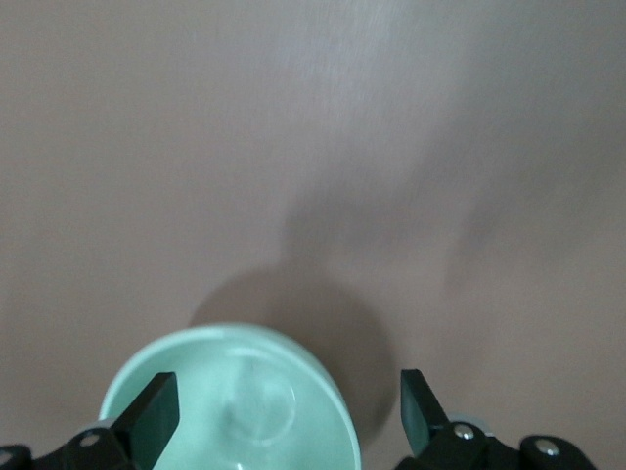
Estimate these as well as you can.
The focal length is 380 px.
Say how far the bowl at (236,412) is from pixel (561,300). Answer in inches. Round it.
8 in
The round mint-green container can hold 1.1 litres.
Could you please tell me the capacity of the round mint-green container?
1.1 litres
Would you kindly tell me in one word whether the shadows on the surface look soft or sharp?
Soft
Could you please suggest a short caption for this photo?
Mint-green bowl between gripper fingers
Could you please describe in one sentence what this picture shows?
A round, mint-green bowl sits on a plain greyish-beige surface between two black gripper fingers, with soft shadows falling across the surface.
